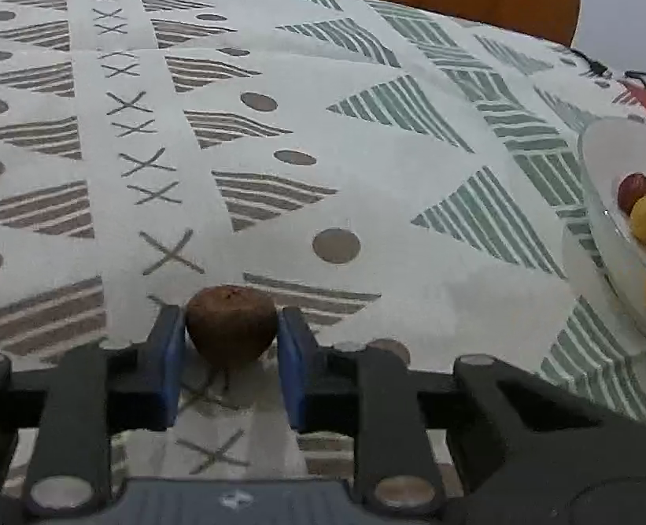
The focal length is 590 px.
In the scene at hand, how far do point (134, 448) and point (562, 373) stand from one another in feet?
0.499

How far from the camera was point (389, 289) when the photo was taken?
210 mm

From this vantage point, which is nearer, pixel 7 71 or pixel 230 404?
pixel 230 404

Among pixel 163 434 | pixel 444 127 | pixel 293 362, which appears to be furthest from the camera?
pixel 444 127

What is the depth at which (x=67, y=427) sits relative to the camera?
0.073m

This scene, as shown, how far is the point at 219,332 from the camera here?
0.146 meters

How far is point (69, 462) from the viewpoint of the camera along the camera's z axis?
0.066m

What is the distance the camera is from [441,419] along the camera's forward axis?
0.333 feet

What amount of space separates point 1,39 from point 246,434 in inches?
9.16

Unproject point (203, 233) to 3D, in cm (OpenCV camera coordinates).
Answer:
(-4.0, -1.0, 19.8)

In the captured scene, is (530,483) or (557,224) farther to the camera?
(557,224)

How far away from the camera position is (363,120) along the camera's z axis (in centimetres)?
28.5

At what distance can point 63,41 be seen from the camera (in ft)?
0.866

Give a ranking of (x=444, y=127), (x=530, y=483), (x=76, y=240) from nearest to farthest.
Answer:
1. (x=530, y=483)
2. (x=76, y=240)
3. (x=444, y=127)

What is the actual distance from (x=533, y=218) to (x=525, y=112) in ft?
0.368

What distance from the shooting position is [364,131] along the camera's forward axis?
0.915 feet

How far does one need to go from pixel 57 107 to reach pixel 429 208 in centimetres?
16.5

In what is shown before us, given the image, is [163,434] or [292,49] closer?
[163,434]

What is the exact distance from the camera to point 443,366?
193mm

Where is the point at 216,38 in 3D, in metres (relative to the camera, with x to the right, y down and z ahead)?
(-0.057, -0.123, 0.306)

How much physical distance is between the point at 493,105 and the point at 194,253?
0.753 ft

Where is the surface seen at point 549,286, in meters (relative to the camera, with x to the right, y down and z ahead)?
(0.097, 0.012, 0.241)

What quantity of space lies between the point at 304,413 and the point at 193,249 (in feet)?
0.333
